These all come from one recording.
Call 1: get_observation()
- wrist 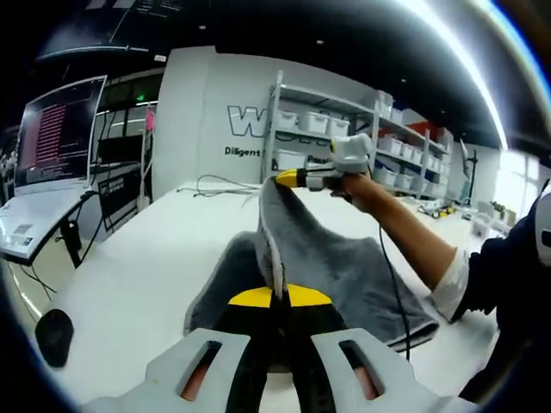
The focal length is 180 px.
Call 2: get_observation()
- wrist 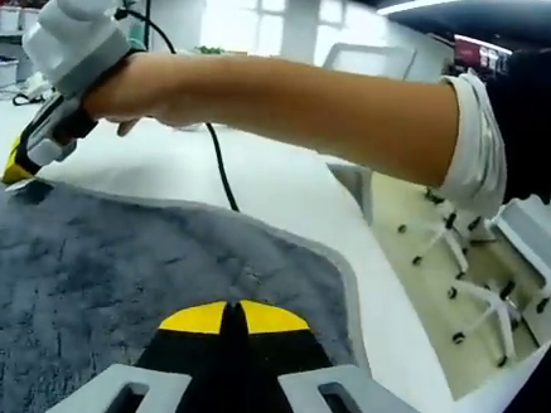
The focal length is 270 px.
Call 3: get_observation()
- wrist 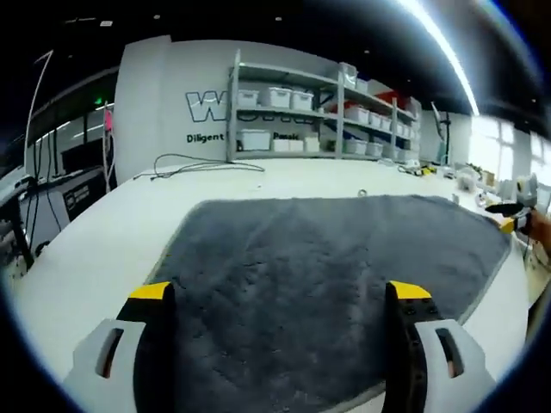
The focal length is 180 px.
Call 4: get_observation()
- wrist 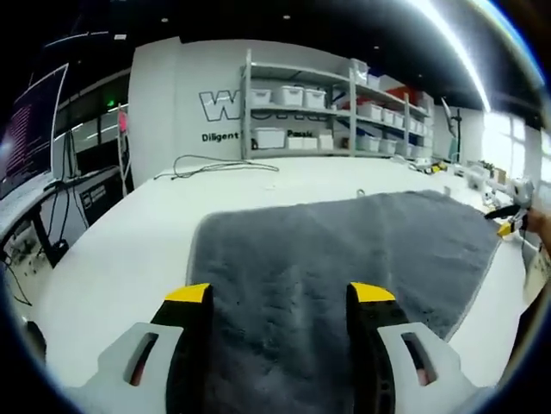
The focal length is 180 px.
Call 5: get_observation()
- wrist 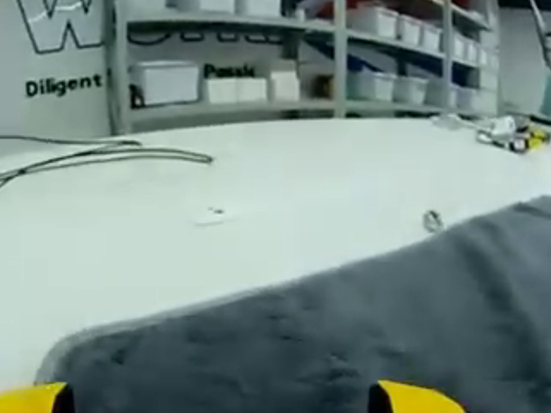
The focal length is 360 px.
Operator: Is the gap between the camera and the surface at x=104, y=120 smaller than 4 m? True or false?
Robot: True
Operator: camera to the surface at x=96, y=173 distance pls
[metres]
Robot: 0.51
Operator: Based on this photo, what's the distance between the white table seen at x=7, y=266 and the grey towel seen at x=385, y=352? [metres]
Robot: 0.30
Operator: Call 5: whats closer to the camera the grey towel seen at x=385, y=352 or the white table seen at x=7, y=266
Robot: grey towel
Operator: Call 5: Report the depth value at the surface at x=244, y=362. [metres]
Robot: 0.17
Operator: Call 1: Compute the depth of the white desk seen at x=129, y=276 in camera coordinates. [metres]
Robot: 0.22
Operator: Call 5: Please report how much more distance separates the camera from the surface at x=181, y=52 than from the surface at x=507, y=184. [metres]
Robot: 1.89
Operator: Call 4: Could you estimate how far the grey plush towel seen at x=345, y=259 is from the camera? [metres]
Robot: 0.20
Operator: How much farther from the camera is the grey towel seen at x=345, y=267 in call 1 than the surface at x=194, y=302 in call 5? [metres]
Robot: 0.10
